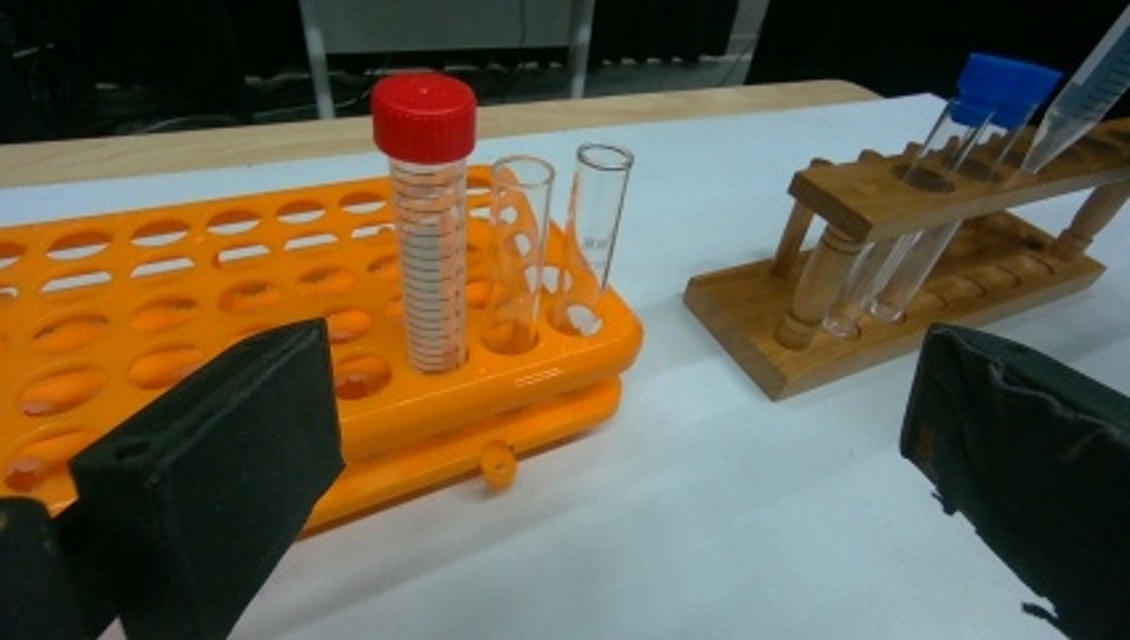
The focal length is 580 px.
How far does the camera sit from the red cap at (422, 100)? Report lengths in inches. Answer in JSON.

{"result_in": 4.5}

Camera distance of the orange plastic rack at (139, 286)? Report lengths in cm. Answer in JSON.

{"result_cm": 17.5}

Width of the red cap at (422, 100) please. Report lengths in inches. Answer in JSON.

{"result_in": 0.8}

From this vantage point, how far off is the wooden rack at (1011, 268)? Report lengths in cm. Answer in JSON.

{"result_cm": 30.5}

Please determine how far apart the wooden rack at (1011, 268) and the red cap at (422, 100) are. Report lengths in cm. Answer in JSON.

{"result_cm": 32.7}

